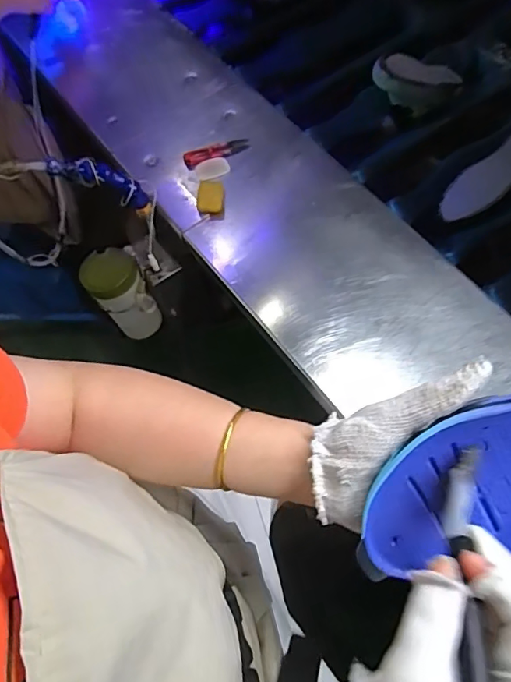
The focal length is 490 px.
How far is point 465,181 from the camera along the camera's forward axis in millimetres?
706

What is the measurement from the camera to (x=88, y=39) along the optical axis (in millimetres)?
940

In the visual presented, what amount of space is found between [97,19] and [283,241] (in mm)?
603

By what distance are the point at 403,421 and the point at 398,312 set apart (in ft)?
1.069

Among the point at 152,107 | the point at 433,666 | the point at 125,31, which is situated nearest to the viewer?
the point at 433,666

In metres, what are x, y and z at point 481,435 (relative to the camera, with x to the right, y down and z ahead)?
(0.131, 0.055, 0.273)

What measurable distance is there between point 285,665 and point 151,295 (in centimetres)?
52.4

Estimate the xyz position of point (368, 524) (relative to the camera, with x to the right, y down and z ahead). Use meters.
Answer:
(0.072, 0.117, 0.301)

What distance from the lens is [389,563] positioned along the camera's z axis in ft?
0.977

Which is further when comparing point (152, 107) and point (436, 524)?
point (152, 107)

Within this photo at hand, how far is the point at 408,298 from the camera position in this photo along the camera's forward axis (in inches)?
23.61

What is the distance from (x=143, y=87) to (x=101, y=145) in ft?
0.401

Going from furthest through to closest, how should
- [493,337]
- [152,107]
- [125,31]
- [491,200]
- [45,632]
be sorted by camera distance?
[125,31] > [152,107] > [491,200] > [493,337] > [45,632]

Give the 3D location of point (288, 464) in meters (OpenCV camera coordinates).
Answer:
(0.023, 0.084, 0.328)

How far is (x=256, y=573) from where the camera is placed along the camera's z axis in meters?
0.429

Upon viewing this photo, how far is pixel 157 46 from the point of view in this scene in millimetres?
892

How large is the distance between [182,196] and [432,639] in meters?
0.636

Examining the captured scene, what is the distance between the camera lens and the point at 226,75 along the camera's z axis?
833 millimetres

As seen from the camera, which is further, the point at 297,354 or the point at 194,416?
the point at 297,354

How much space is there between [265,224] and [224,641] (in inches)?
21.44

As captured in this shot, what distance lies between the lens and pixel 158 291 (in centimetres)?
75.1

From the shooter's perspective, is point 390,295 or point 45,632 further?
point 390,295

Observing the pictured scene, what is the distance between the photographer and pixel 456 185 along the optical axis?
710 mm
